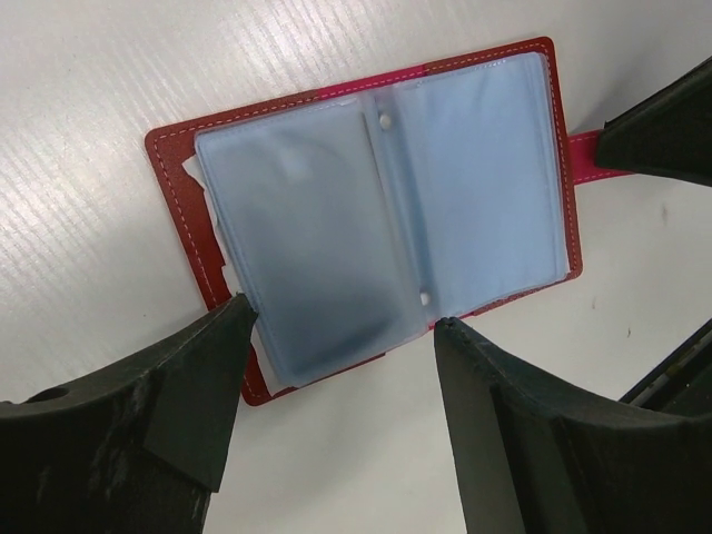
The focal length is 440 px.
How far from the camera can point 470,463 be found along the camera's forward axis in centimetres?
11.2

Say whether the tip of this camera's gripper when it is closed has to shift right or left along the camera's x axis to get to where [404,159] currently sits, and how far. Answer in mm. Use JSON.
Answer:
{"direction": "right", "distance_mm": 23}

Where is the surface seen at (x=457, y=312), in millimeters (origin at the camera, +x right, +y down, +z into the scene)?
(41, 17, 182)

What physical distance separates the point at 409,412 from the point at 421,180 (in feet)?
0.335

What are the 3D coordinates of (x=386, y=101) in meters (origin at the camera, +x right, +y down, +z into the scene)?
(0.010, -0.061, 0.155)

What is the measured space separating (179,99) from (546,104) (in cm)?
14.0

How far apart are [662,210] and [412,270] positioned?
0.498 feet

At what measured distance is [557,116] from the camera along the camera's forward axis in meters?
0.181

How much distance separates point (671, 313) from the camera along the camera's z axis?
0.810ft

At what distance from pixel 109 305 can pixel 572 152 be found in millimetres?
195

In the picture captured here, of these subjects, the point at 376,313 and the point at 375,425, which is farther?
the point at 375,425

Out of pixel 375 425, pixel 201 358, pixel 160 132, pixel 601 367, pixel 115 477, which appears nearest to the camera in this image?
pixel 115 477

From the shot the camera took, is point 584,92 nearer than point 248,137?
No

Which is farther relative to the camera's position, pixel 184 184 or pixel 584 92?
pixel 584 92

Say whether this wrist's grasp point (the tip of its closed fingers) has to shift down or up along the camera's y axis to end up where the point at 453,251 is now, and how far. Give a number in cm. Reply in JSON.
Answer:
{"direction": "up", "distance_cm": 2.7}

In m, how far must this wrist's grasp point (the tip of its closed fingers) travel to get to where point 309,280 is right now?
0.021

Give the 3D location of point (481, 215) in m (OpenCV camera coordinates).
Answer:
(0.049, -0.023, 0.174)

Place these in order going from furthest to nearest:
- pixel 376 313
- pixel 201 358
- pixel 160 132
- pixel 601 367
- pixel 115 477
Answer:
pixel 601 367 → pixel 376 313 → pixel 160 132 → pixel 201 358 → pixel 115 477

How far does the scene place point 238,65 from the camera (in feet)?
0.457

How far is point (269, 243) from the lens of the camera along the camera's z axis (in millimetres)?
150

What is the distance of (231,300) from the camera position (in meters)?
0.151

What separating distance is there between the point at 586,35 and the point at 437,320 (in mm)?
138

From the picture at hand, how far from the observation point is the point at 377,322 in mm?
170

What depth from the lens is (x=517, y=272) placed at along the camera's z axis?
0.614 feet

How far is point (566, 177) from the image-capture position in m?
0.188

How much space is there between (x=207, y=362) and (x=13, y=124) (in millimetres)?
87

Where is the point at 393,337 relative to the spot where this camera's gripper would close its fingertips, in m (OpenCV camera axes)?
(0.020, 0.007, 0.026)
